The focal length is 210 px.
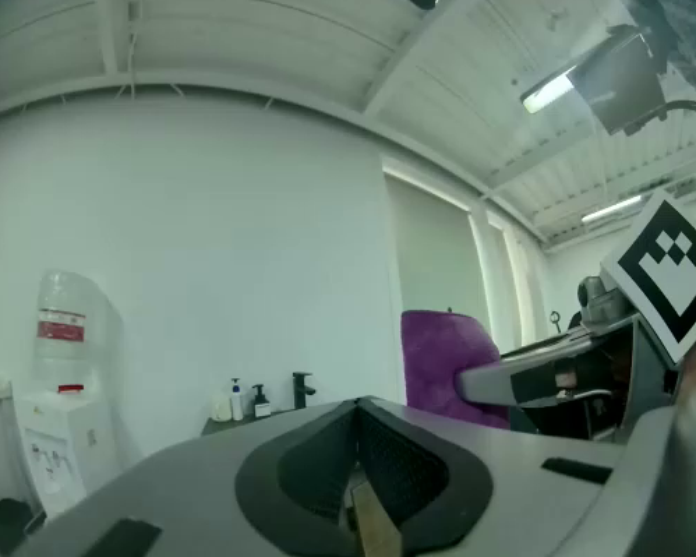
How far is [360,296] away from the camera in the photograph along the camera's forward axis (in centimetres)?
128.2

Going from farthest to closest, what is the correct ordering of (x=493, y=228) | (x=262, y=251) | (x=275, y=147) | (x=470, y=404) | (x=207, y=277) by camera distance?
(x=493, y=228), (x=275, y=147), (x=262, y=251), (x=207, y=277), (x=470, y=404)

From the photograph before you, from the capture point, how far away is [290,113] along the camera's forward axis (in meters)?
1.448

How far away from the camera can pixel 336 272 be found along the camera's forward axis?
124.9 centimetres

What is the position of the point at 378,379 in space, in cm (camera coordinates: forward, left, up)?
(118.8, -18.8, -61.0)

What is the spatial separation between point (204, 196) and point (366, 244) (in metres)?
1.027

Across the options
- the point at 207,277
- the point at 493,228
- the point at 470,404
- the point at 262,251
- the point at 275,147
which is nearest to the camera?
the point at 470,404

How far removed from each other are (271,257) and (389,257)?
0.812 metres

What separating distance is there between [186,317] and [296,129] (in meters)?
1.501

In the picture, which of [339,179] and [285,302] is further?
[339,179]

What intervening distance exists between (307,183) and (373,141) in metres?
0.957

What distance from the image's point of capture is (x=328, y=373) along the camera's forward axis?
105.8cm

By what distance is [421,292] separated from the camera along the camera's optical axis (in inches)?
71.05

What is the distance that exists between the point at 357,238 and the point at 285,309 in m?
0.673

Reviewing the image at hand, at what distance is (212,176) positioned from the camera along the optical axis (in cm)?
104.3

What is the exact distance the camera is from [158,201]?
0.868m

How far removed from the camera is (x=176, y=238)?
0.880m

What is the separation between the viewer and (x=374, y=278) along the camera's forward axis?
1.370 meters

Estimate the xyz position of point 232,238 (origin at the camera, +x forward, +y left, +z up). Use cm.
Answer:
(101.6, 60.4, 21.8)

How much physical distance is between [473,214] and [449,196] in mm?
579

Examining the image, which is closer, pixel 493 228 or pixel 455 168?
pixel 455 168

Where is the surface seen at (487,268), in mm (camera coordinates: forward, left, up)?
(2541, -1872, 152)
